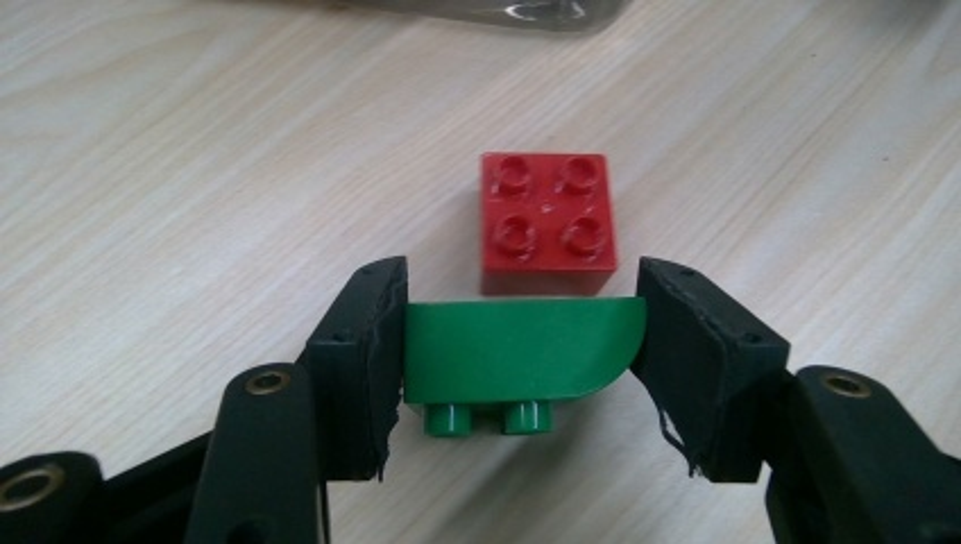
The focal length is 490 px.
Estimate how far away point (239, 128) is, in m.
0.148
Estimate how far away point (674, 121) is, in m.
0.152
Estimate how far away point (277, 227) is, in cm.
13.7
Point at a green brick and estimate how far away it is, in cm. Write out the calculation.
Pixel: (515, 350)
Endpoints: (403, 370), (630, 363)
Size in the image = √((630 - 403)² + (370 - 363)²) = 227 px
Real size ≈ 4.1 cm
Depth = focal length · real size / size in the image = 490 · 4.1 / 227 = 8.9 cm
